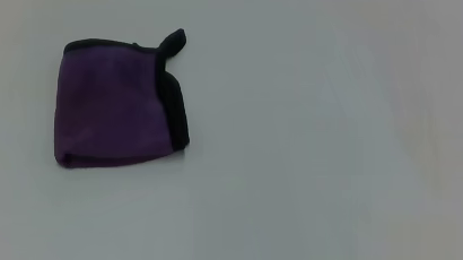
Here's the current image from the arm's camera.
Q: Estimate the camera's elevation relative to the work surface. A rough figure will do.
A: 471 mm
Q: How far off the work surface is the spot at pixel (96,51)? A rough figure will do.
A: 17 mm
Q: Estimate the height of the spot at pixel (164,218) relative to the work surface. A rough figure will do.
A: 0 mm
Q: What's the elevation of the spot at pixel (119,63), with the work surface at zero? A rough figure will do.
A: 17 mm
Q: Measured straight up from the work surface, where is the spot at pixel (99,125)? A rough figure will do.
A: 18 mm
